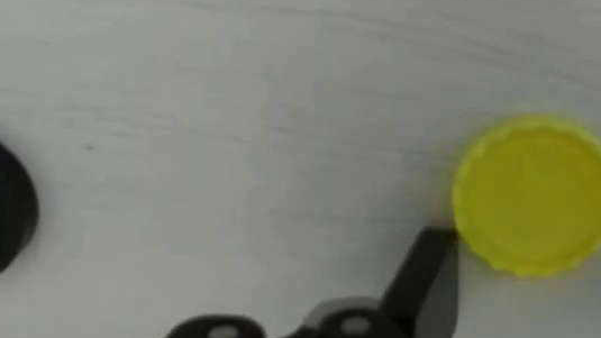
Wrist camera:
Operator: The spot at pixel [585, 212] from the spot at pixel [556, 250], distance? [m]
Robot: 0.010 m
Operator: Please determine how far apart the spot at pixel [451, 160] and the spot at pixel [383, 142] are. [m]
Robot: 0.013 m
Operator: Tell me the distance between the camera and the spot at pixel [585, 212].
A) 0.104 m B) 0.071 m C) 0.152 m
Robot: C)
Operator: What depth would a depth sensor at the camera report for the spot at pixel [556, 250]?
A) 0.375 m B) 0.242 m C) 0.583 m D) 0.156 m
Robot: D)
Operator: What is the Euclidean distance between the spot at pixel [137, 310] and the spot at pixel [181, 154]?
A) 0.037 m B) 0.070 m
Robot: A)
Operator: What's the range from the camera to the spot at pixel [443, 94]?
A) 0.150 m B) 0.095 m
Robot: A)
